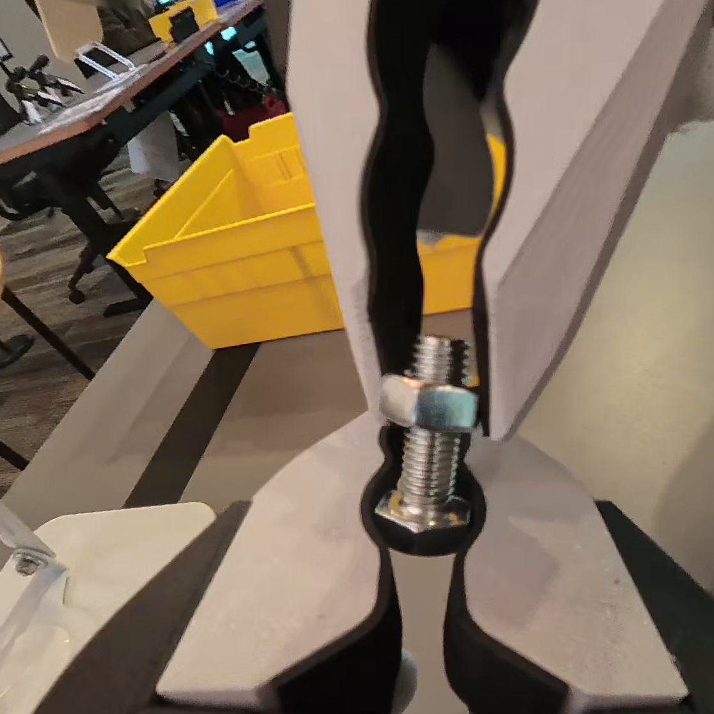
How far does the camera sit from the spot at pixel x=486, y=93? ~130 mm
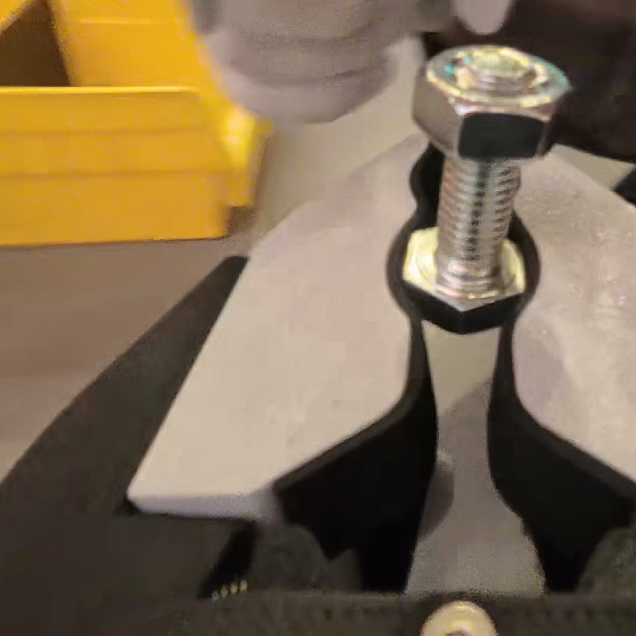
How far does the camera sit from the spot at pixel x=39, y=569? ~70 mm
